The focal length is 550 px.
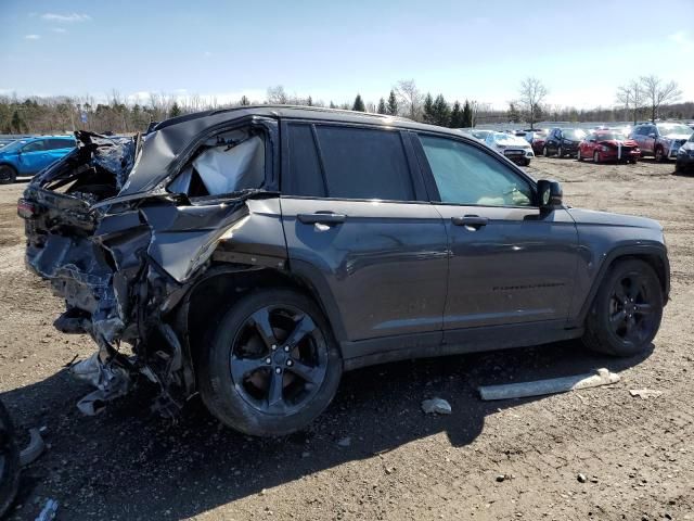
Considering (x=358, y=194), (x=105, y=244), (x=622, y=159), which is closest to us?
(x=105, y=244)

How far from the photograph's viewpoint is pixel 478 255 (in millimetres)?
3672

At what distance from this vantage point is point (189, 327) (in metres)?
3.18

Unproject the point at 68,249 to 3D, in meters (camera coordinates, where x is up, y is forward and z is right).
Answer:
(0.07, 3.53, -1.79)

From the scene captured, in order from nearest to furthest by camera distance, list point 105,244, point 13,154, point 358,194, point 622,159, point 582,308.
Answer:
point 105,244 < point 358,194 < point 582,308 < point 13,154 < point 622,159

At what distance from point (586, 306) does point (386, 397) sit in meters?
1.74

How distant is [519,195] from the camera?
4125mm

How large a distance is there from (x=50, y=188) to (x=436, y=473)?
3.15 meters

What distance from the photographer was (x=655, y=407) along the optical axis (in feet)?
12.2

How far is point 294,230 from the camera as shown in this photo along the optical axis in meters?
3.14

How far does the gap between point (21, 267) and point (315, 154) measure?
5.66 metres

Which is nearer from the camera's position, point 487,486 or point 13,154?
point 487,486

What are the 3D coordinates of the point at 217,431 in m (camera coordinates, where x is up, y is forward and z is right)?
(-1.05, 3.35, -0.79)

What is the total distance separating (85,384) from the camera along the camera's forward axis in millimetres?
3953

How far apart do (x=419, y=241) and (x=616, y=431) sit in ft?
5.63

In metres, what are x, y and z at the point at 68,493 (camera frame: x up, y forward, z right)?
(-1.19, 2.79, -1.42)

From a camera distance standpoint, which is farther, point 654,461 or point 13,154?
point 13,154

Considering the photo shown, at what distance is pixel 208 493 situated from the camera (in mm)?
2820

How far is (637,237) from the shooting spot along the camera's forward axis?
14.4ft

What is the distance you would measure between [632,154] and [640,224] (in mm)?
23017

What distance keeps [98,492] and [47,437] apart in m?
0.75

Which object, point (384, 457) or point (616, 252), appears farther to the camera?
point (616, 252)

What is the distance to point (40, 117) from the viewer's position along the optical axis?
48969mm
